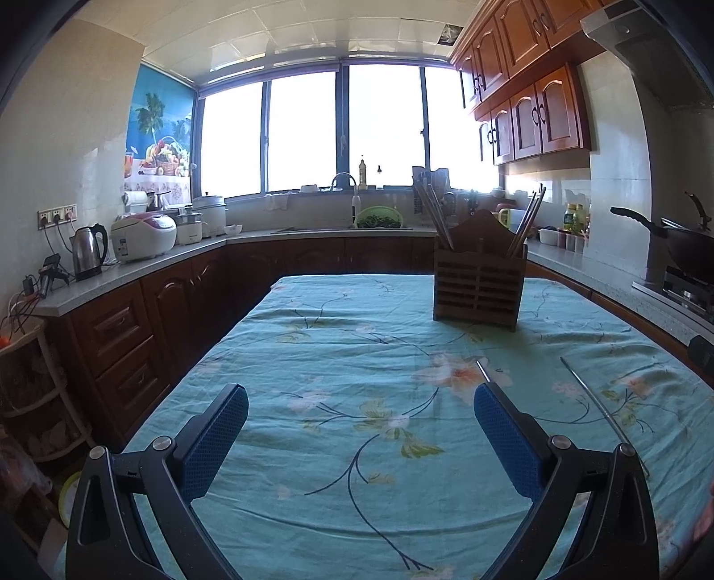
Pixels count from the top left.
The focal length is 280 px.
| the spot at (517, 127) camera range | 117.4 cm |
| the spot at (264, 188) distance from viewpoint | 197.8 cm |
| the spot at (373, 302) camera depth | 52.7 cm |
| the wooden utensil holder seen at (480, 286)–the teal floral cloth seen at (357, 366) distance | 22.8 cm |
